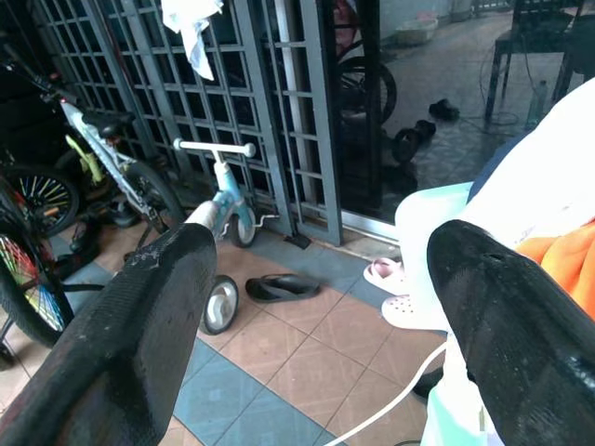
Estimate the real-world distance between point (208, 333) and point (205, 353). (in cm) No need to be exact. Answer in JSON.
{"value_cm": 6}

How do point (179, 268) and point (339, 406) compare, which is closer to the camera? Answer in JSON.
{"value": "point (179, 268)"}

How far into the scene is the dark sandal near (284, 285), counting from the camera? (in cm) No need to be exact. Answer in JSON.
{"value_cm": 121}

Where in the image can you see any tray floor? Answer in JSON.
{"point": null}

